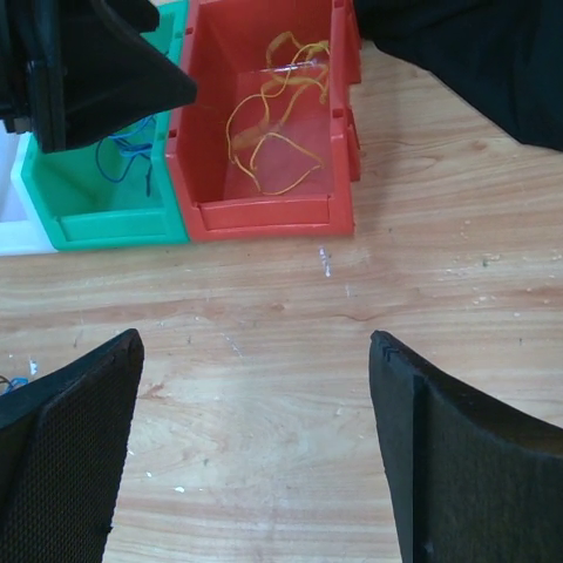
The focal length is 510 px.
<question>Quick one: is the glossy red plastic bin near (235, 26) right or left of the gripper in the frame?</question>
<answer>left</answer>
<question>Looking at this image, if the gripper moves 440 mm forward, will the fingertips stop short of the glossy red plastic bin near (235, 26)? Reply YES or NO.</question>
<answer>NO</answer>
